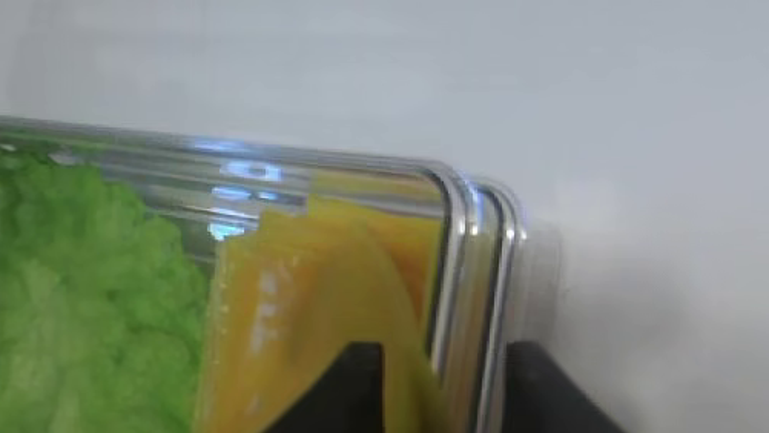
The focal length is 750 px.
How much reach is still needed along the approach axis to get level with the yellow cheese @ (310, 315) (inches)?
1.9

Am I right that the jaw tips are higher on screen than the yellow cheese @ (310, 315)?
no

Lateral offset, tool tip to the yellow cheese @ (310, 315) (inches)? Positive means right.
-1.2

